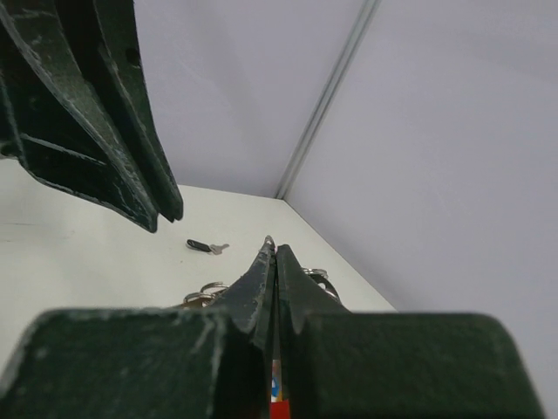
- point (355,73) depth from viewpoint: 899 millimetres
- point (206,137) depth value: 840 millimetres
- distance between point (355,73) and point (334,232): 425 millimetres
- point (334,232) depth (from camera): 894 millimetres
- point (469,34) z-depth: 687 millimetres
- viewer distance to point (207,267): 568 millimetres
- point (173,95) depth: 744 millimetres
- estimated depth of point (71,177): 170 millimetres
